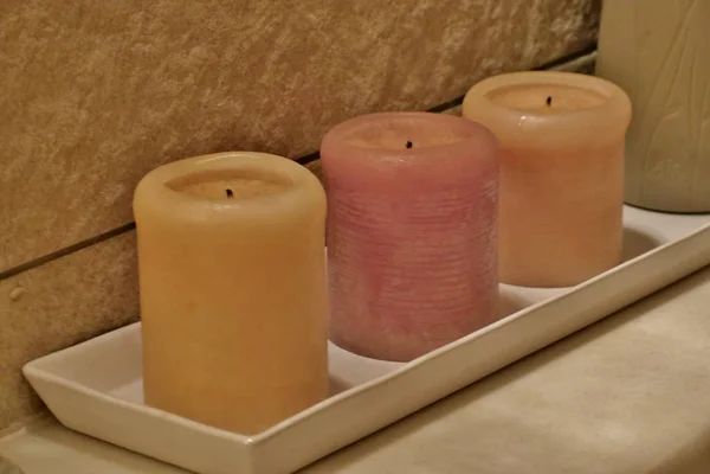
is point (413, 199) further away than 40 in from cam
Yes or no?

No.

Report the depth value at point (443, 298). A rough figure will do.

Around 68 cm.

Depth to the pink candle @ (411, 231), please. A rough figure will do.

Around 67 cm.

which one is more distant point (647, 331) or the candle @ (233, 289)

Point (647, 331).

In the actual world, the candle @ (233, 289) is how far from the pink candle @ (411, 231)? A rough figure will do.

Around 9 cm.

